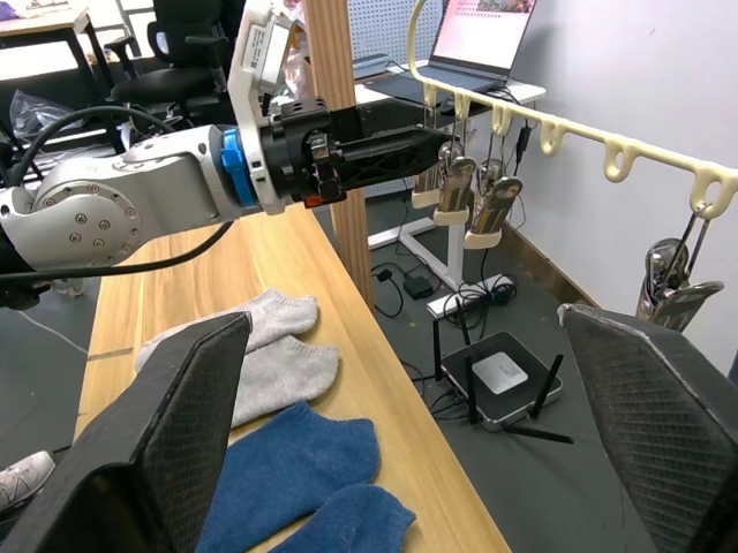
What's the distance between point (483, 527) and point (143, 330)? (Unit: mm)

413 millimeters

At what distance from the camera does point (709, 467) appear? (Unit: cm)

6.1 centimeters

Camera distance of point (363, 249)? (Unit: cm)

66.3 centimeters

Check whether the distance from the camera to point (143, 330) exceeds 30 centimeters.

yes

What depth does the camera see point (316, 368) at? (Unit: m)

0.427 meters

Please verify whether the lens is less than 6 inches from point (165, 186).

no

